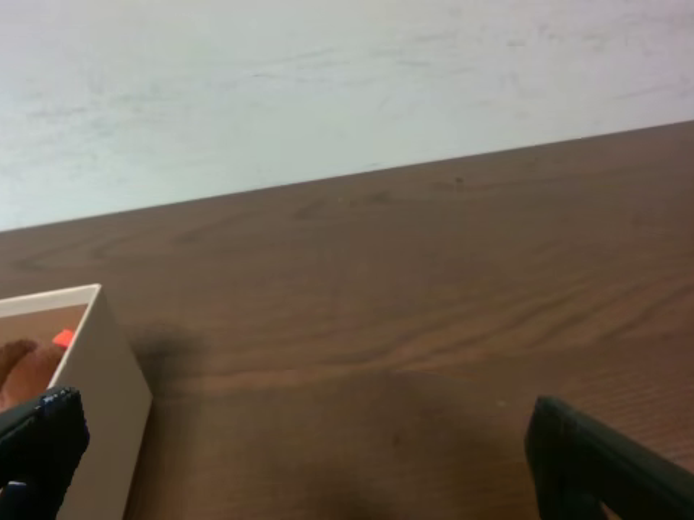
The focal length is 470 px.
How far does point 594,106 lie from the point of view of this shot?
approximately 62.9 cm
In this picture, how far from the camera is point 456,109?
approximately 60.0 cm
does point 597,83 exceed 30 cm in distance from the camera
Return a boolean.
true
Looking at this photo, what's the depth of point 13,122?
approximately 51.3 cm
